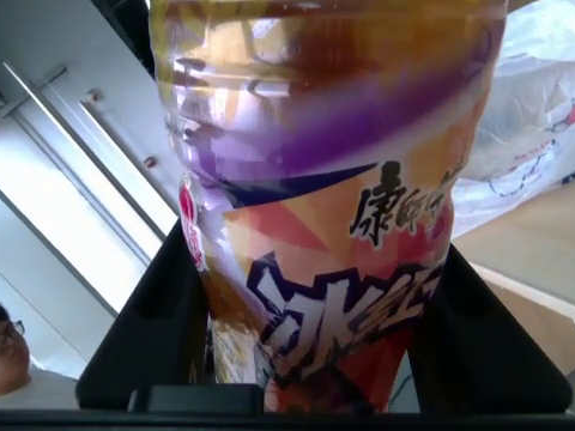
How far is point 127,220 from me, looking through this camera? 8.9 feet
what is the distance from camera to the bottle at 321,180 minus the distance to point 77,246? -8.7 feet
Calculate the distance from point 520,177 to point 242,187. 1.4 feet
